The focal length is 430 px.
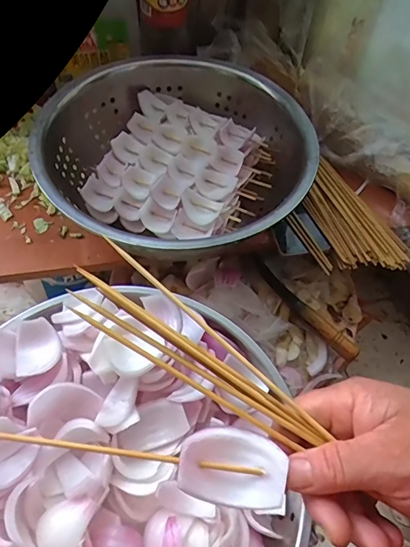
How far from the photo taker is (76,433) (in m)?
0.352

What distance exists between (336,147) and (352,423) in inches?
20.68

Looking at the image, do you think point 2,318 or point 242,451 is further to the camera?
point 2,318

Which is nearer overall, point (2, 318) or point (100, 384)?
point (100, 384)

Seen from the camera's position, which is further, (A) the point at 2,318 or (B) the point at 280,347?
(A) the point at 2,318

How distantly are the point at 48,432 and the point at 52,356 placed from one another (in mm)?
62

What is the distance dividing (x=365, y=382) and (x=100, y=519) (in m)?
0.250

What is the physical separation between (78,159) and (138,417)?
0.394 metres

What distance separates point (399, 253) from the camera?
0.605 metres

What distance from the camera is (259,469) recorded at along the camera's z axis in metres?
0.238

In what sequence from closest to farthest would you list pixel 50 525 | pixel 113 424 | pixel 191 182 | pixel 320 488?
pixel 320 488, pixel 50 525, pixel 113 424, pixel 191 182

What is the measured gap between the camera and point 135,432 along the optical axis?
1.248 ft

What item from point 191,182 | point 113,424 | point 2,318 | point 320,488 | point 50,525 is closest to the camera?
point 320,488

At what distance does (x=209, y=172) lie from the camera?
22.62 inches

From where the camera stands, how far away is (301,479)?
22.9 cm

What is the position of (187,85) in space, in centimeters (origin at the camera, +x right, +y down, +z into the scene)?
(-2.6, -28.7, 66.2)

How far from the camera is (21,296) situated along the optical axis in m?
0.834

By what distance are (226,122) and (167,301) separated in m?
0.308

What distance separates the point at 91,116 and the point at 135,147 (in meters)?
0.091

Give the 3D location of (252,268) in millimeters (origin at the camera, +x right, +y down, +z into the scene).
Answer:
(68, -8, 619)

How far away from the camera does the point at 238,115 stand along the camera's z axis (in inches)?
25.72

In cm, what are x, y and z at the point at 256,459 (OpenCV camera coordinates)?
(2.8, 10.3, 24.1)

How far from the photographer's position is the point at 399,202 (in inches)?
24.88
